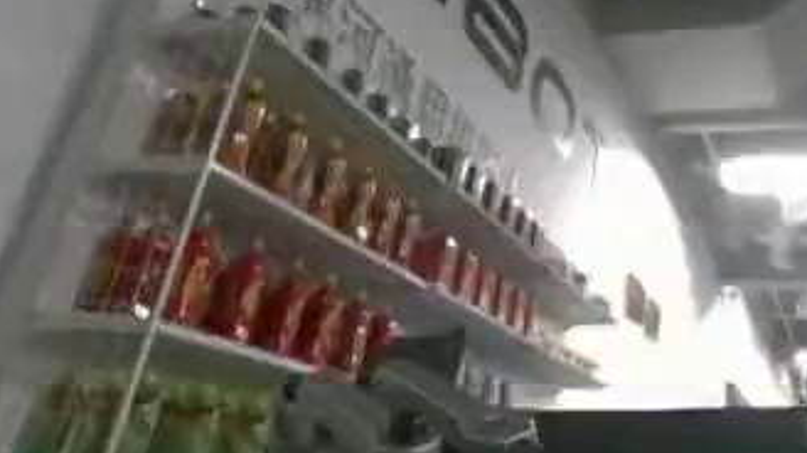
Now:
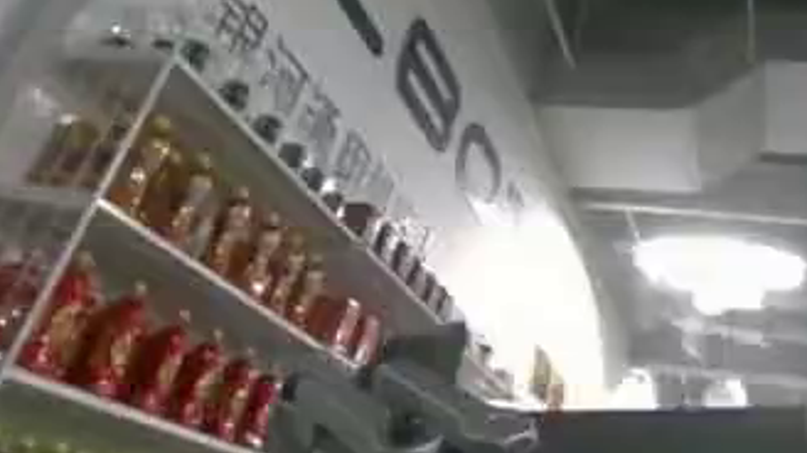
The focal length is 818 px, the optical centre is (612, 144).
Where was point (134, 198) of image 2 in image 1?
[240, 159]
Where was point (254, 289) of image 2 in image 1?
[360, 235]
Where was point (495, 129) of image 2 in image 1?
[565, 63]
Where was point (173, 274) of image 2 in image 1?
[285, 227]
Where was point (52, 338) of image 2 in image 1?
[189, 293]
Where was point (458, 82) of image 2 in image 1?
[524, 20]
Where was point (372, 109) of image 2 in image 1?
[445, 55]
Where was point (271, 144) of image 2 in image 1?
[357, 97]
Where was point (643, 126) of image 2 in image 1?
[712, 45]
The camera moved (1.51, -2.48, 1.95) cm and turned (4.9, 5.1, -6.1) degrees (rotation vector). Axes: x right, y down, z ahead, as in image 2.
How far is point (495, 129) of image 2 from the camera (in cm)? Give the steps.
In image 1: (565, 63)
Lens distortion: small
Without the rotation = (565, 63) rotated by (-4.9, -5.1, 6.1) degrees = (497, 124)
Shift in y = 124 - 129 = -5 px, too small to triangulate
Depth by eye ≈ 448.3 cm
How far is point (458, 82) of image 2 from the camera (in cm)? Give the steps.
In image 1: (524, 20)
Lens distortion: small
Without the rotation = (524, 20) rotated by (-4.9, -5.1, 6.1) degrees = (461, 77)
Shift in y = 77 - 82 = -5 px, too small to triangulate
Depth by eye ≈ 395.8 cm
